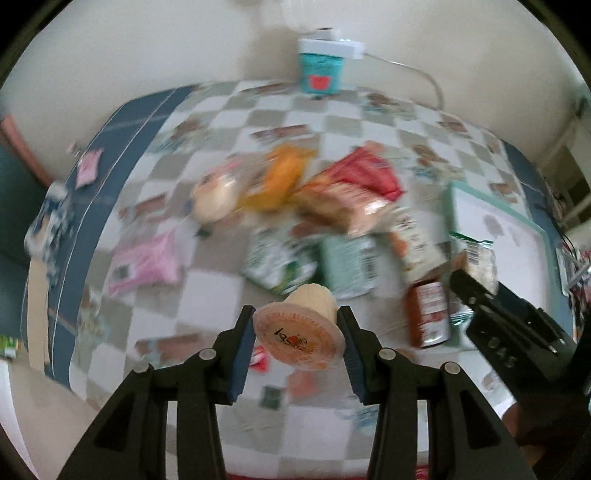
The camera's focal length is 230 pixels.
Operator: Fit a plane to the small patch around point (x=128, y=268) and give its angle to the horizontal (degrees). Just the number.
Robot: 13
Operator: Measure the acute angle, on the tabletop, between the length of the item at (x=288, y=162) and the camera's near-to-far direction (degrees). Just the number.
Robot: 28
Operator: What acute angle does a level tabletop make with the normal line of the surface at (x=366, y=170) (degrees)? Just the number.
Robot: 75
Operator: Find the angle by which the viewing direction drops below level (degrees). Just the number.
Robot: 65
